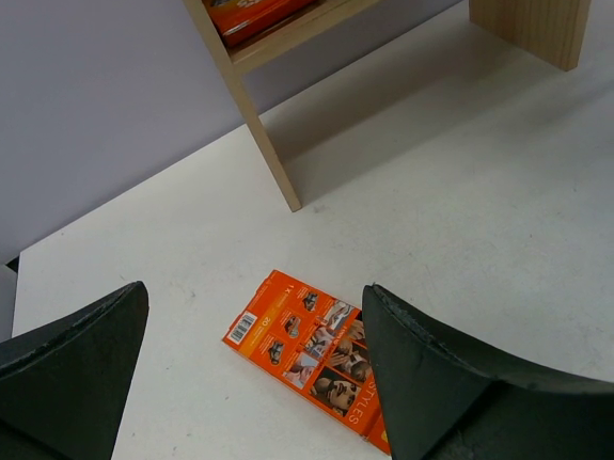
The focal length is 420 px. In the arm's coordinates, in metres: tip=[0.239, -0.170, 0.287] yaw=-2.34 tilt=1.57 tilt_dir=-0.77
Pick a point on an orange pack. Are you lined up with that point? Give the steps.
Orange pack: at (299, 333)
Going straight down, the gripper lands at: (379, 458)
Error right in the picture ≈ -0.058 m
Error up in the picture ≈ 0.112 m
Picture right, in the arm's axes = (cos(yaw), sin(yaw)) = (cos(-2.34), sin(-2.34)) = (-0.696, -0.718)
Picture up, in the arm's axes = (-sin(yaw), cos(yaw)) = (0.718, -0.696)
Move = error right × picture right + error up × picture up = -0.058 × (-0.696, -0.718) + 0.112 × (0.718, -0.696) = (0.121, -0.036) m
Target = tip + move = (0.239, -0.170) + (0.121, -0.036) = (0.360, -0.206) m
Distance to move = √(0.121² + (-0.036)²) = 0.126 m
Lined up (within 0.02 m)? 0.126 ≥ 0.02, so no
